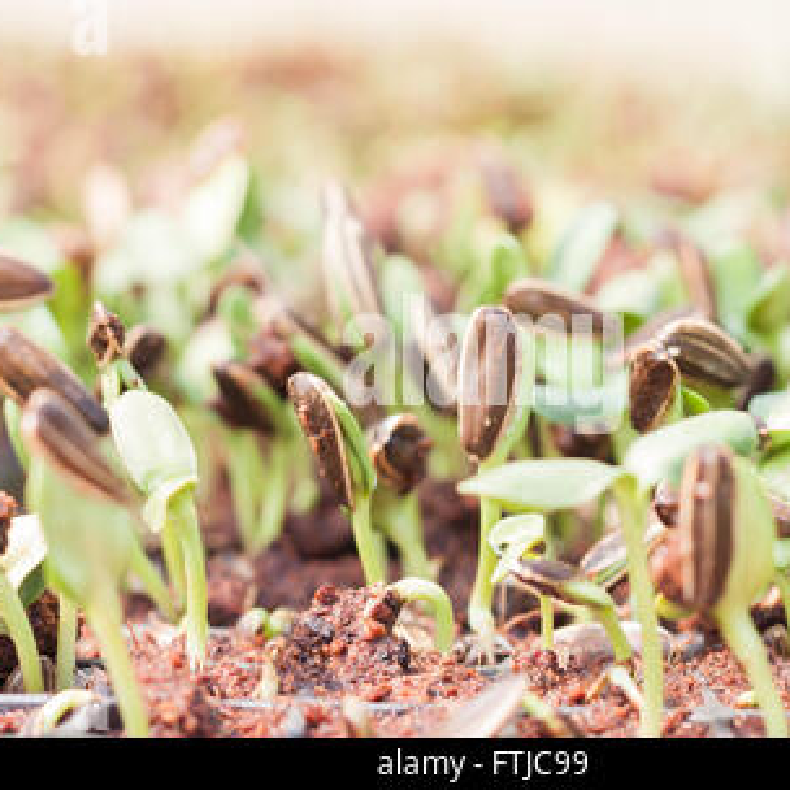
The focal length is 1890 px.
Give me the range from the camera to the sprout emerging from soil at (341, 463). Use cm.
~18.1cm.
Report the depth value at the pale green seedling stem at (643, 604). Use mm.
~158mm.
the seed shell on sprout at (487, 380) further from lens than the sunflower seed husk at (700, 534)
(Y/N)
Y.
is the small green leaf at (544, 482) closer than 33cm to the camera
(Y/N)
Y.
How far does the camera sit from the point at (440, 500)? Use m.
~0.227m.
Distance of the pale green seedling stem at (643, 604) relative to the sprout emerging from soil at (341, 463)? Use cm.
~3.7cm.
